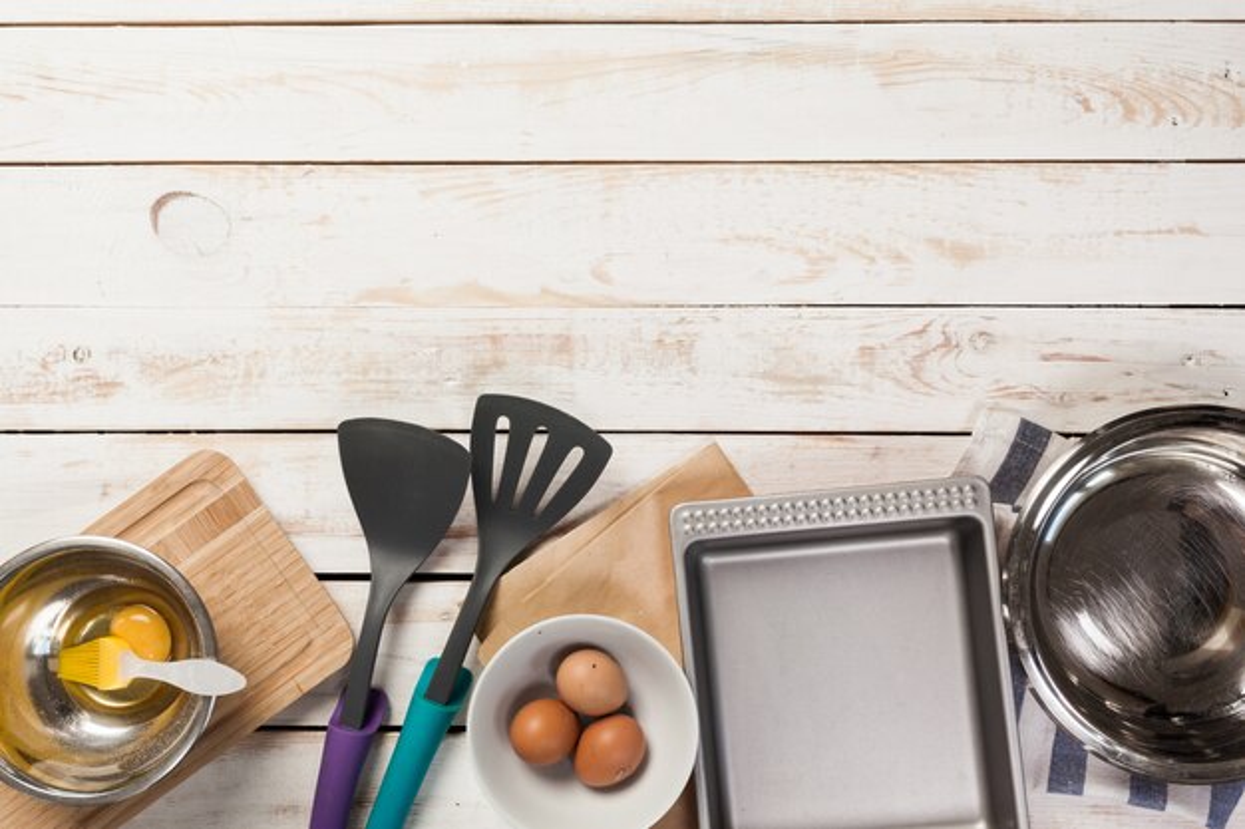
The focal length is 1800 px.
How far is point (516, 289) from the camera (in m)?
1.29
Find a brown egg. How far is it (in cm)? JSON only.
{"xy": [609, 752], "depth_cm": 118.6}
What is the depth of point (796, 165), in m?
1.30
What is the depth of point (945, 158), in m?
1.30
